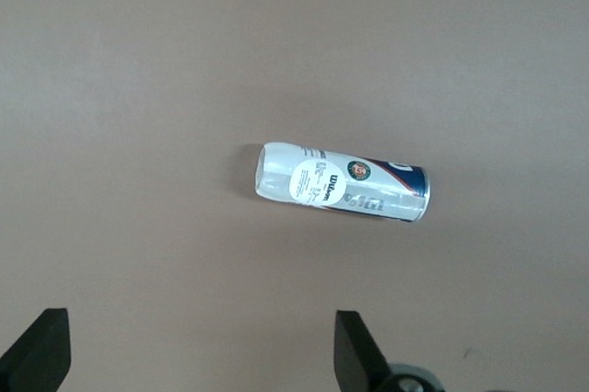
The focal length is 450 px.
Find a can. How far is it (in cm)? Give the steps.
Pixel: (300, 174)
Edge pixels: (257, 168), (428, 196)
Apparent size = sqrt((428 - 257)^2 + (196 - 168)^2) = 173 px
Actual size: about 22.0 cm
Depth = focal length * actual size / apparent size = 450 * 22.0 / 173 = 57.2 cm
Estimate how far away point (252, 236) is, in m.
0.628
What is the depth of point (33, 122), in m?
0.597
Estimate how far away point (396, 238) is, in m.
0.640
